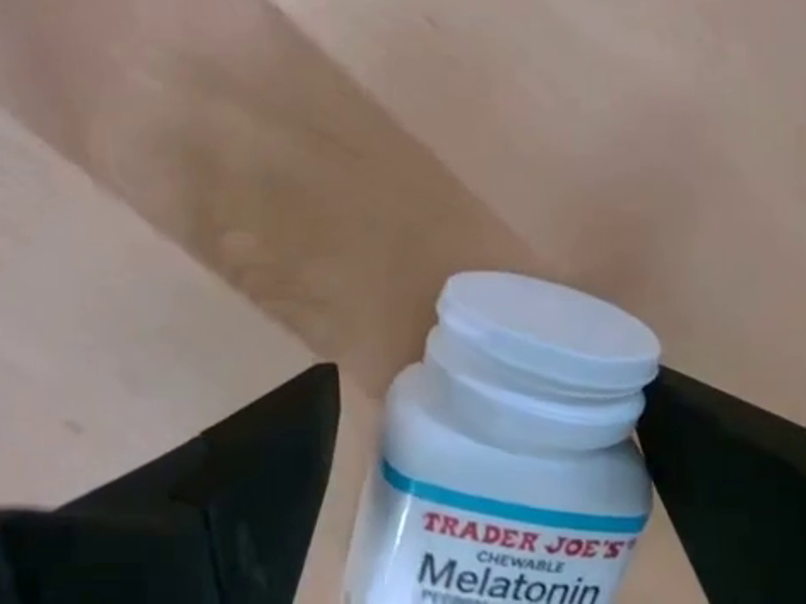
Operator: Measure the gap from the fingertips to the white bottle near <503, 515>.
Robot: 26 millimetres.
